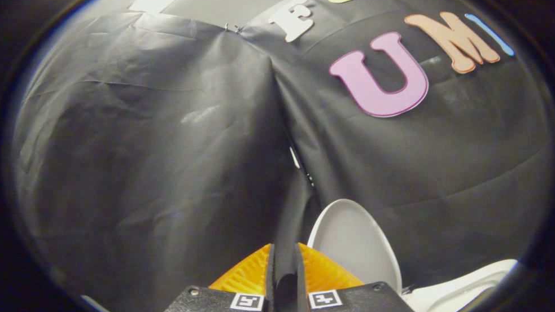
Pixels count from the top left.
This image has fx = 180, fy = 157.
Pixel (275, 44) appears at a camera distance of 32.0 inches.
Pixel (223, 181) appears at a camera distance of 14.3 inches.
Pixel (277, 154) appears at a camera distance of 20.2 inches.
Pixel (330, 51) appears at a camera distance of 23.6 inches.
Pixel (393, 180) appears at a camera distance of 17.9 inches.
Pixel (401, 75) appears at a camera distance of 16.6 inches.
